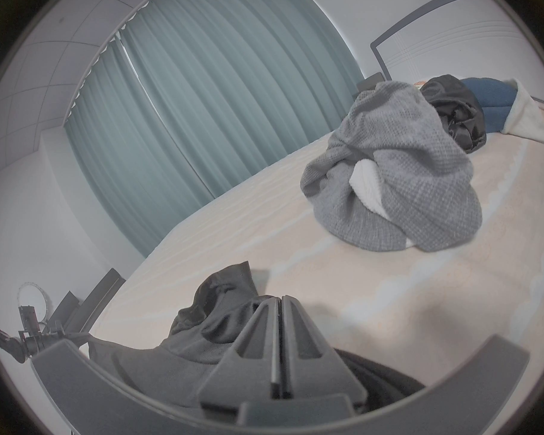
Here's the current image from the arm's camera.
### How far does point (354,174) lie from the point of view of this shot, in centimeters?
It's 14.2 centimeters away.

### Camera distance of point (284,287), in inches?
It's 5.2 inches away.

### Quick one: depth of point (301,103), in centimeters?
Estimated at 104.7 centimeters.

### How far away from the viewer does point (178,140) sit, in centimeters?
That's 118.9 centimeters.

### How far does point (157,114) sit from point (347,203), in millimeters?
Looks like 1734 millimeters.

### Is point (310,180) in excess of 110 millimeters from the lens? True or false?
true

